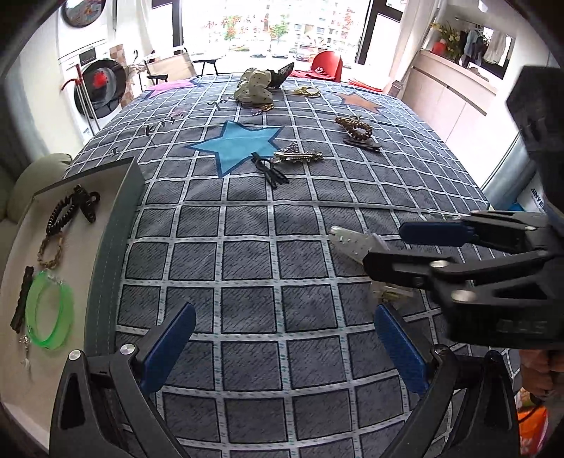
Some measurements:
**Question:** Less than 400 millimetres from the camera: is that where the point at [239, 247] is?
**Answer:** yes

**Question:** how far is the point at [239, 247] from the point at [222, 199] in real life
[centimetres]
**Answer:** roughly 5 centimetres

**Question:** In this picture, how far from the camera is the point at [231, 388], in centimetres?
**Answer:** 11 centimetres, roughly.

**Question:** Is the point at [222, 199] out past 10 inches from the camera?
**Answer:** no

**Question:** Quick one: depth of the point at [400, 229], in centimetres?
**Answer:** About 15 centimetres from the camera.

